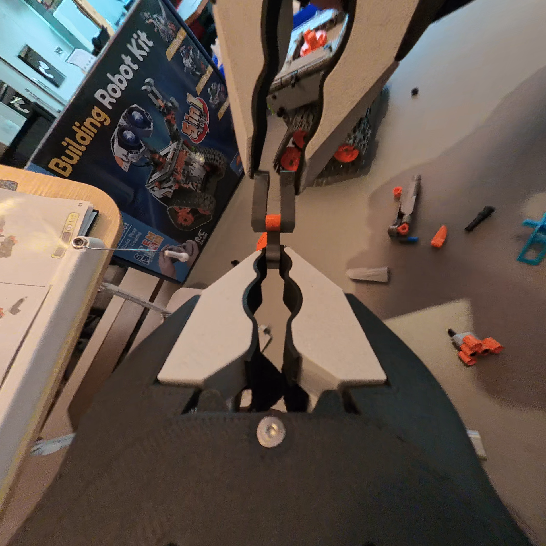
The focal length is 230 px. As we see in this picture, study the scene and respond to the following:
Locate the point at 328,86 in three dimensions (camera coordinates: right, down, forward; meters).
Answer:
(0.022, -0.074, 0.090)

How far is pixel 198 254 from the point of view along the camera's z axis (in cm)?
41.0

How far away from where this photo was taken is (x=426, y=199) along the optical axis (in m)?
0.231

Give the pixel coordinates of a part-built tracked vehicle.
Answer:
[345, 148]

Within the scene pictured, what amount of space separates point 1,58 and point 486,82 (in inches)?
302.06

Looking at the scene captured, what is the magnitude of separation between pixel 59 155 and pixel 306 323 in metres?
0.341

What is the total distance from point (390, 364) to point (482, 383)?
15.6cm

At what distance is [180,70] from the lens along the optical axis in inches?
12.28

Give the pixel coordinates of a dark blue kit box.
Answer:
[141,132]

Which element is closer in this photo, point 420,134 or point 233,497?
point 233,497

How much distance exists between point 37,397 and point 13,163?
1223 millimetres

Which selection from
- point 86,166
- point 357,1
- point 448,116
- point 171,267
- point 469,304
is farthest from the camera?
point 171,267

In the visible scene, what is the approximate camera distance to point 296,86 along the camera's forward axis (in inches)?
9.58

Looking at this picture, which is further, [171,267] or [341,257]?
[171,267]

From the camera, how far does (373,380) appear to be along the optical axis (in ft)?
0.207

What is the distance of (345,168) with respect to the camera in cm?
29.8

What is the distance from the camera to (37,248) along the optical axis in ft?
0.665

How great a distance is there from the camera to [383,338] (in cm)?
7.5

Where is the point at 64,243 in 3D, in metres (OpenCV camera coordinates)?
(-0.190, -0.026, 0.208)
